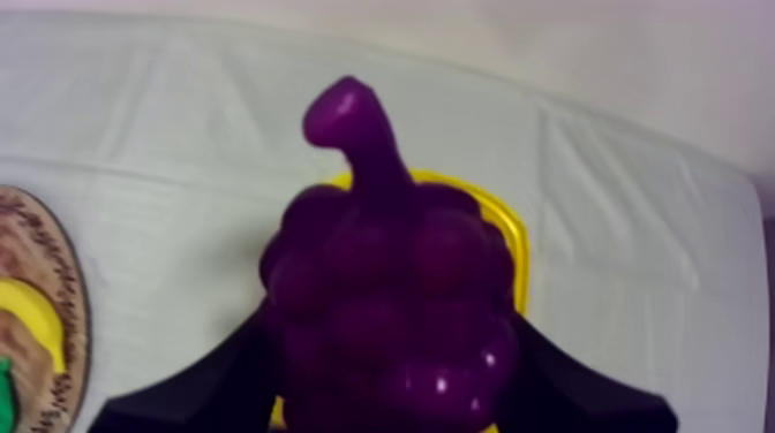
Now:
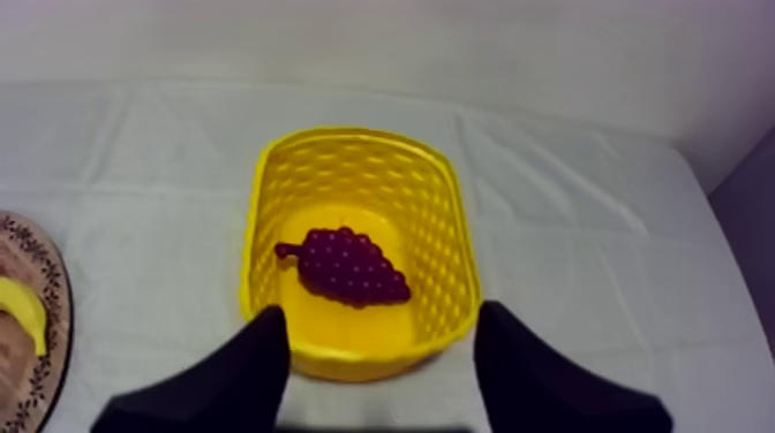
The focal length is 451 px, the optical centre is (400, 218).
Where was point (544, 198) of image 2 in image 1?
[609, 232]
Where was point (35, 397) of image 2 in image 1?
[57, 409]
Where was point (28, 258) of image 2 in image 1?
[39, 252]
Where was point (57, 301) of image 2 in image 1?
[72, 310]
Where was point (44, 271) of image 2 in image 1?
[57, 271]
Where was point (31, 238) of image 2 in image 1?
[42, 229]
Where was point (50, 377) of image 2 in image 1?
[71, 391]
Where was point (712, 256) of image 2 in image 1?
[748, 317]
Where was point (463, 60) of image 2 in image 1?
[562, 50]
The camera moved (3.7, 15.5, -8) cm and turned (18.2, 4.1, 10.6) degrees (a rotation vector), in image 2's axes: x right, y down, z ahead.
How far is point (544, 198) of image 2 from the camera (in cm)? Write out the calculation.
Match in image 1: (609, 232)
Lens distortion: too large to triangulate
Depth ≈ 56.4 cm
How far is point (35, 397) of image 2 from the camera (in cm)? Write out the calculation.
Match in image 1: (57, 409)
Lens distortion: too large to triangulate
Depth ≈ 27.9 cm
